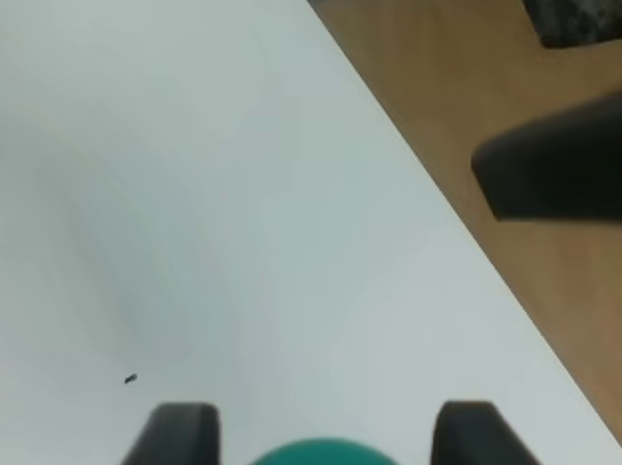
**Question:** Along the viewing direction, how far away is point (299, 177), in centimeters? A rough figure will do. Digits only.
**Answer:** 50

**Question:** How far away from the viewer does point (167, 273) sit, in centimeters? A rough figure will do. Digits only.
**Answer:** 41

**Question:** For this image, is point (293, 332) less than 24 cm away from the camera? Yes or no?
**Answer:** No.

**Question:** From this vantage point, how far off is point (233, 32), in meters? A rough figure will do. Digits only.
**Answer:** 0.52

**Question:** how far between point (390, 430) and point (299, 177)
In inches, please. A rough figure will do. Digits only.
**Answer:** 4

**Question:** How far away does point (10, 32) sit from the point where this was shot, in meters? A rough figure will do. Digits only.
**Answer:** 0.43

